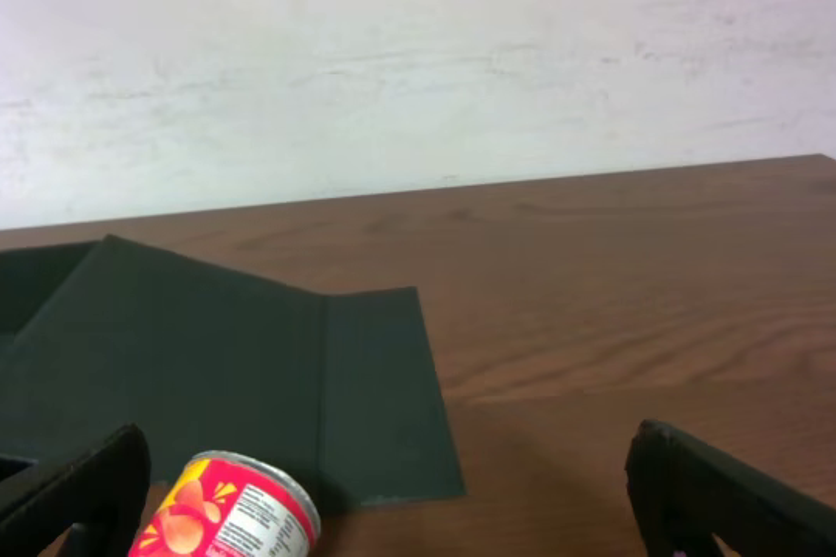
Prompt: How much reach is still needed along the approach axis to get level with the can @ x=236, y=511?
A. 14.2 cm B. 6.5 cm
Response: B

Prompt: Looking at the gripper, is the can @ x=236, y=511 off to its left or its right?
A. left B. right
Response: A

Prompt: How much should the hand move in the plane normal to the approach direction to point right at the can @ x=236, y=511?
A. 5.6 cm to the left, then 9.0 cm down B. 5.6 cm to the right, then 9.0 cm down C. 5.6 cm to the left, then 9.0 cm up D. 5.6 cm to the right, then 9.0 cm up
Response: A

